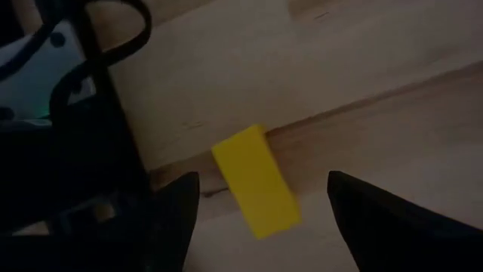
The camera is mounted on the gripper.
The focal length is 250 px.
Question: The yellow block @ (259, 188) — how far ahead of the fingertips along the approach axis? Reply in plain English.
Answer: Measured along the approach axis, the fingertips are short of the yellow block @ (259, 188) by 2.4 centimetres.

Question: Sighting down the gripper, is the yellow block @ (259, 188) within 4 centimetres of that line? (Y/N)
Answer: Y.

